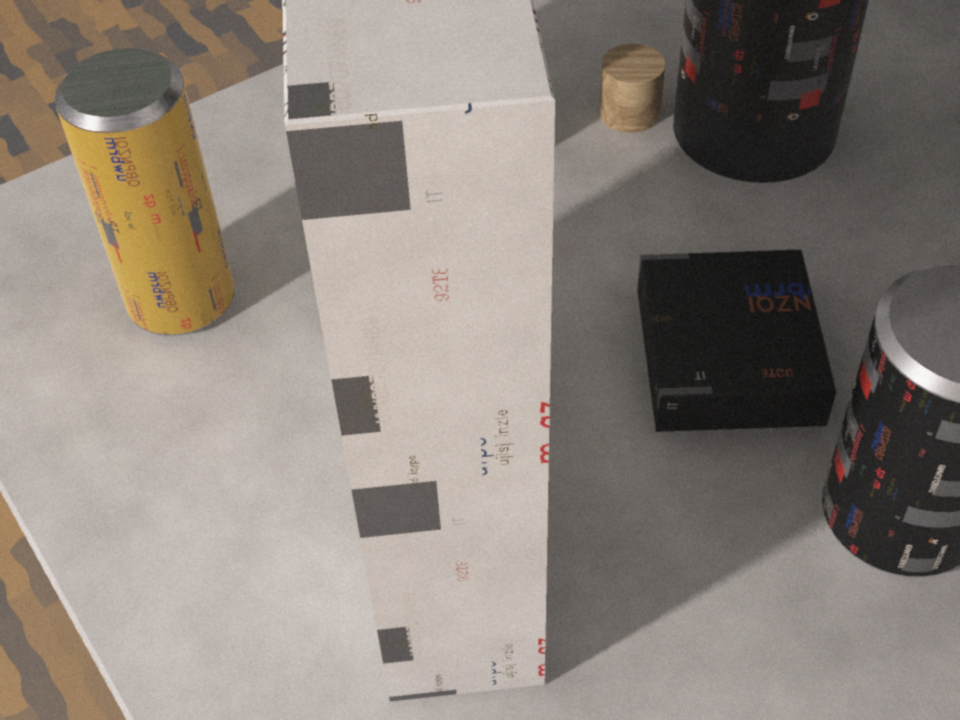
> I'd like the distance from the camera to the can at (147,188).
about 56 centimetres
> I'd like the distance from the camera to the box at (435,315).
about 35 centimetres
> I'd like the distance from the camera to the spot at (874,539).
about 53 centimetres
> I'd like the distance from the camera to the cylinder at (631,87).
about 70 centimetres
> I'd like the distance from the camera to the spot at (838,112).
about 68 centimetres
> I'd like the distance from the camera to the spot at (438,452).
about 39 centimetres
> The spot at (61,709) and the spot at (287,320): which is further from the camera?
the spot at (61,709)
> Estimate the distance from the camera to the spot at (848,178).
about 70 centimetres
